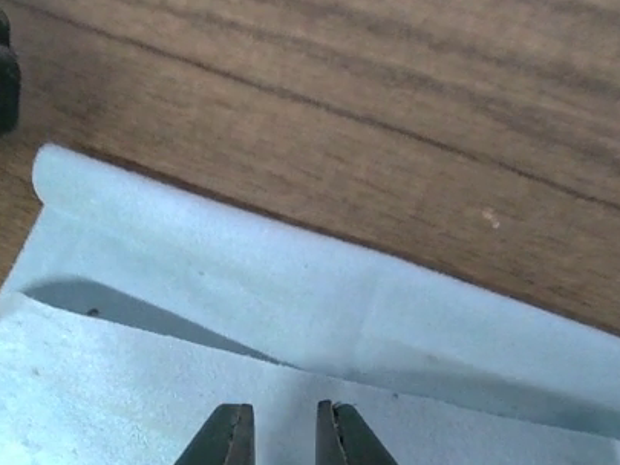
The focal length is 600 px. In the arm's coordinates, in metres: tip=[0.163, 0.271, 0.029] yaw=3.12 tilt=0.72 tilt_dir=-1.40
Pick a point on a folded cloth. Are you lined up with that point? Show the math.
Folded cloth: pixel (400, 318)
Going straight down, the gripper lands at: (294, 436)
Error right in the picture ≈ 0.020 m
Error up in the picture ≈ 0.020 m
Picture right, in the arm's axes = (cos(yaw), sin(yaw)) = (cos(3.12), sin(3.12)) = (-1.000, 0.022)
Picture up, in the arm's axes = (-sin(yaw), cos(yaw)) = (-0.022, -1.000)
Move = error right × picture right + error up × picture up = 0.020 × (-1.000, 0.022) + 0.020 × (-0.022, -1.000) = (-0.020, -0.020) m
Target = tip + move = (0.163, 0.271) + (-0.020, -0.020) = (0.143, 0.251) m
Length of the move = √((-0.020)² + (-0.020)²) = 0.028 m
Lined up (within 0.02 m)? 0.028 ≥ 0.02, so no
